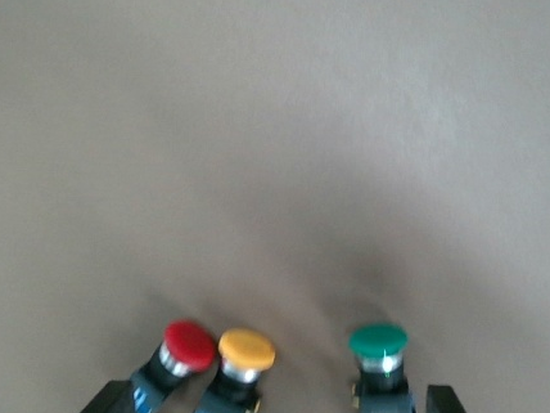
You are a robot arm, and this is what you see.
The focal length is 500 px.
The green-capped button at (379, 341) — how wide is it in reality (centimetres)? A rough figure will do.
Roughly 4cm.
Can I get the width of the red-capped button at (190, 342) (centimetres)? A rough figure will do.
Maybe 4cm.
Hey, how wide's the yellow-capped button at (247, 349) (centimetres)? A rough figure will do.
4cm or so.
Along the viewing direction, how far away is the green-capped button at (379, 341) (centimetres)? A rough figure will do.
Its depth is about 31cm.
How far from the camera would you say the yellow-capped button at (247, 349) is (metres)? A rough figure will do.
0.33m, roughly.
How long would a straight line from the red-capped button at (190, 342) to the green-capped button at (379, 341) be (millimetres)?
Straight line: 125mm.
